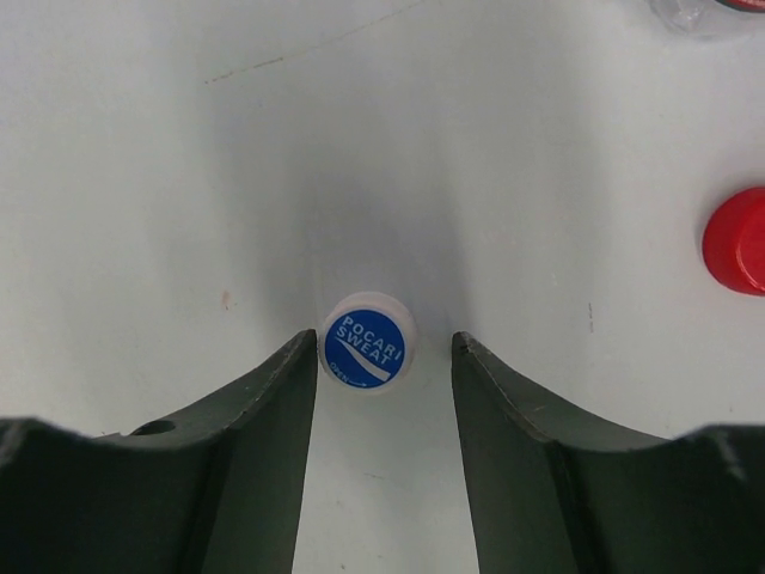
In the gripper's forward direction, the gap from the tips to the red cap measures 1.3 centimeters.
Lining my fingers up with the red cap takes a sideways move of 9.9 centimeters to the right.
